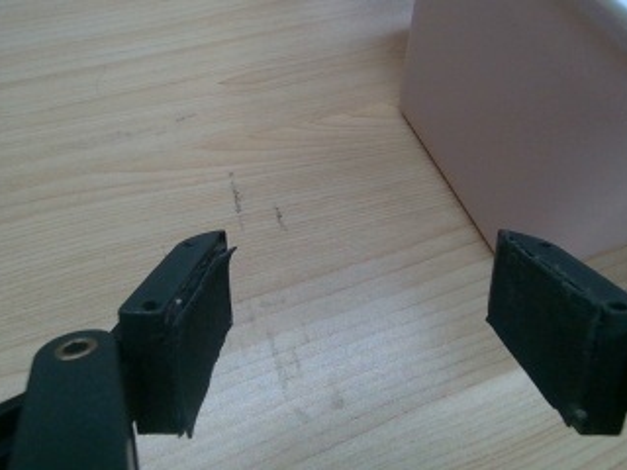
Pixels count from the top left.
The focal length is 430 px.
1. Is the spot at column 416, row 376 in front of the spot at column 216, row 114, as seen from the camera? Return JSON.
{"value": true}
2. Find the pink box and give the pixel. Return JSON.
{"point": [565, 126]}
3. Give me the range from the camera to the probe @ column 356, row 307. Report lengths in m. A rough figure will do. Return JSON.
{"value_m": null}
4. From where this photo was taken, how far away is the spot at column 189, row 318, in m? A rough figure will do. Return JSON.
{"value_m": 0.07}
